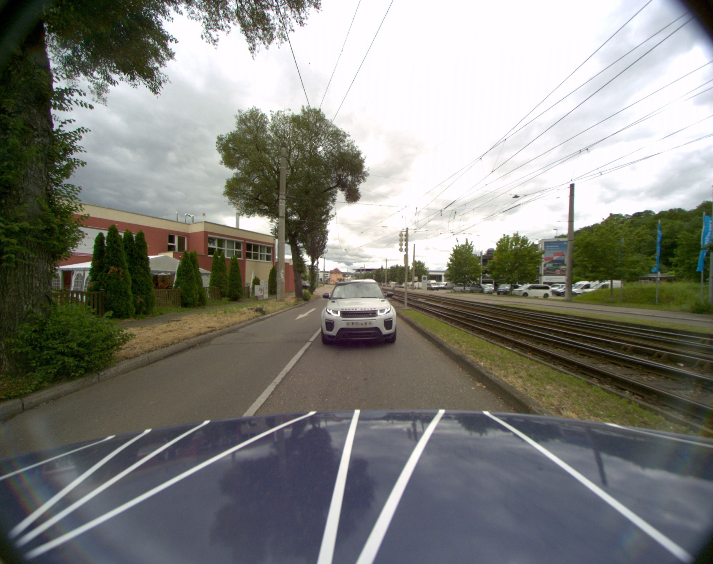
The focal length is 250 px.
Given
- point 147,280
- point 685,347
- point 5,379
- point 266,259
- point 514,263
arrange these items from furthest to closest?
point 514,263 > point 266,259 > point 147,280 > point 685,347 > point 5,379

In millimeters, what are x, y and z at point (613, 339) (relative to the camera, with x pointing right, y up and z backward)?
(8110, -1745, -7960)

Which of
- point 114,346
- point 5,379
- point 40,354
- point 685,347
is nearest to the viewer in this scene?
point 5,379

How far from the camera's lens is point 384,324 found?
228 inches

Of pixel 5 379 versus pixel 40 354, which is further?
pixel 40 354

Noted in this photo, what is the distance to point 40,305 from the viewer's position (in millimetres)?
3752

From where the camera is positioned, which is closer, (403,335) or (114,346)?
(114,346)

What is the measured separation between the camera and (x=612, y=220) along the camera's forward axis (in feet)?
71.1

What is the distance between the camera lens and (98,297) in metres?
8.87

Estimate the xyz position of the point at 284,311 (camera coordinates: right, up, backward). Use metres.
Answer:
(-4.30, -1.54, -14.64)

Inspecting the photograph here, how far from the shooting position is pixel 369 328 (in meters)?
5.60

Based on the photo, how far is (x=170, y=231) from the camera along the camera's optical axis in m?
22.8

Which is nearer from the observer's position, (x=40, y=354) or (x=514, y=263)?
(x=40, y=354)

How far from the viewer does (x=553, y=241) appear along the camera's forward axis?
51.8 metres

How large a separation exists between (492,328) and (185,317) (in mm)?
13405

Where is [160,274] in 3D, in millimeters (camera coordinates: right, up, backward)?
(-12070, 650, -15338)

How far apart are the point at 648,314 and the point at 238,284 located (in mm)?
27377

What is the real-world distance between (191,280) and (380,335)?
12.2 m

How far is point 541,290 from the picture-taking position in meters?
35.2

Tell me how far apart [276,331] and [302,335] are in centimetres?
121

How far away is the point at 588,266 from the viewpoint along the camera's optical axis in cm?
2267

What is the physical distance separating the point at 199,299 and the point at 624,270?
100 feet

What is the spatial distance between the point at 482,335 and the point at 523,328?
2547 millimetres
